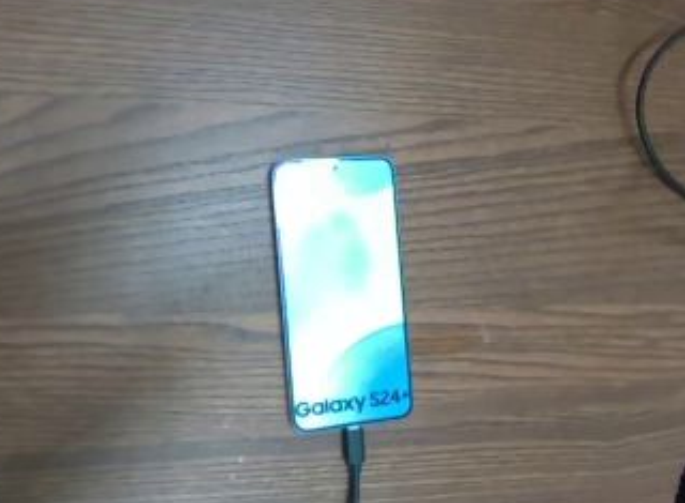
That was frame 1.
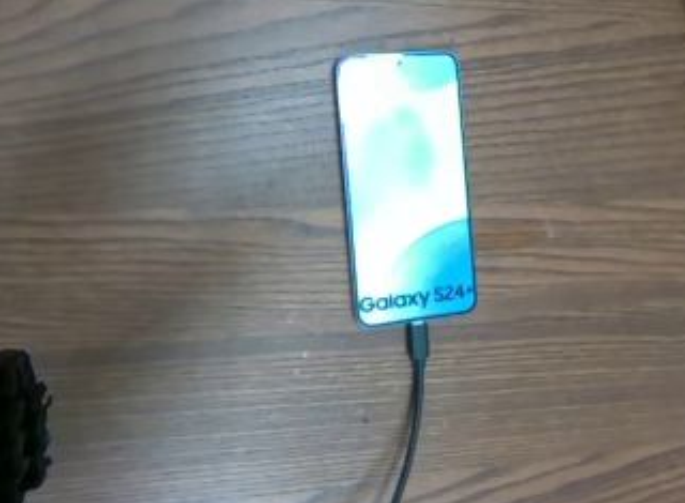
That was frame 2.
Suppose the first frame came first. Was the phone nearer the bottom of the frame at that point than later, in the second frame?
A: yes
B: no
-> A
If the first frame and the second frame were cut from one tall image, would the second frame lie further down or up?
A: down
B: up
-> A
